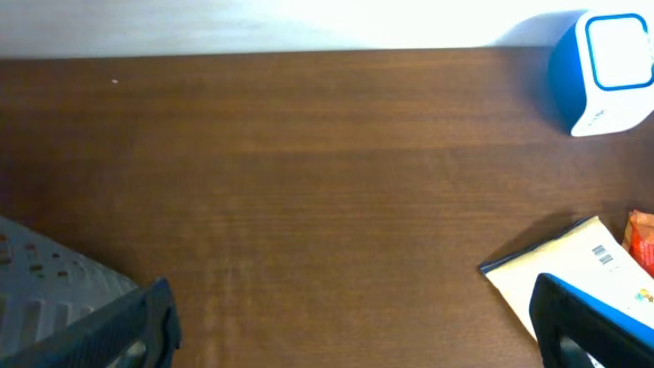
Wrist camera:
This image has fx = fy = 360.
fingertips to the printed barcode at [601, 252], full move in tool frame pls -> 239 millimetres to the right; 155 millimetres down; 208 millimetres forward
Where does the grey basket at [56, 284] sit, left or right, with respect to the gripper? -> left
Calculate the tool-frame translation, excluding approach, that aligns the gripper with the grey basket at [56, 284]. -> 182 millimetres to the left; 87 millimetres down
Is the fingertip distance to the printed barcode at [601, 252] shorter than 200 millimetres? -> no
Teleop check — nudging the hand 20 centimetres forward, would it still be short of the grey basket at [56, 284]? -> no
